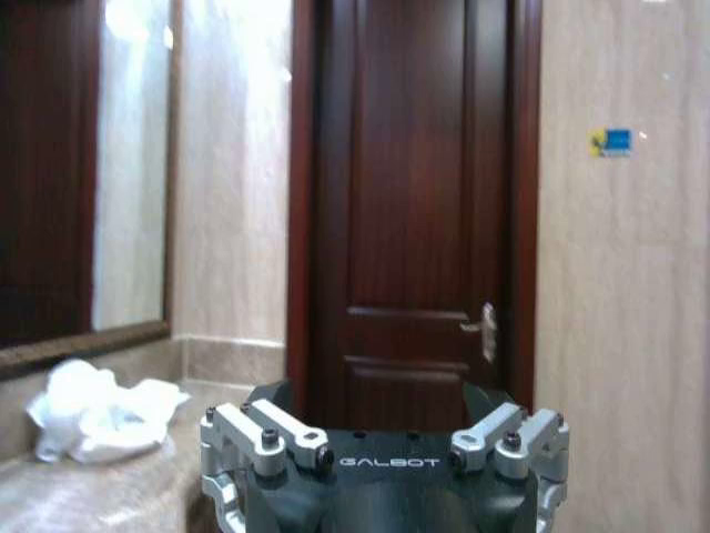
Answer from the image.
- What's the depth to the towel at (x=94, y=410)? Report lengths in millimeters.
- Roughly 729 millimeters from the viewpoint.
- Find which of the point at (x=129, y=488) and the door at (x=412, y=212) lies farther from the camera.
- It's the door at (x=412, y=212).
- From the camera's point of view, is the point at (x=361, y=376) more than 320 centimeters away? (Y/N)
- N.
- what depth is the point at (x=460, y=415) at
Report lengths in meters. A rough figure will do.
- 1.28 meters or so.
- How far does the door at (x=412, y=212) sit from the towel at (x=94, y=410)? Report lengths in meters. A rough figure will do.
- Best guess: 1.00 meters.
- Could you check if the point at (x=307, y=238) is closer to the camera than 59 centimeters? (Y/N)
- N.
